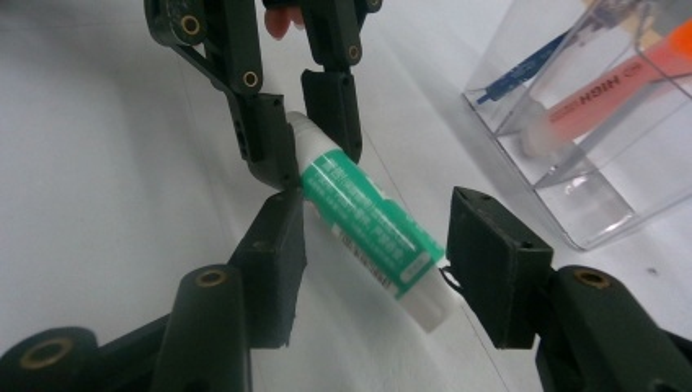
Left/right direction to push the orange marker at 573,118 to the green glue stick at 372,226: left.
Toward the green glue stick at 372,226, the orange marker at 573,118 must move in the image in this vertical direction: down.
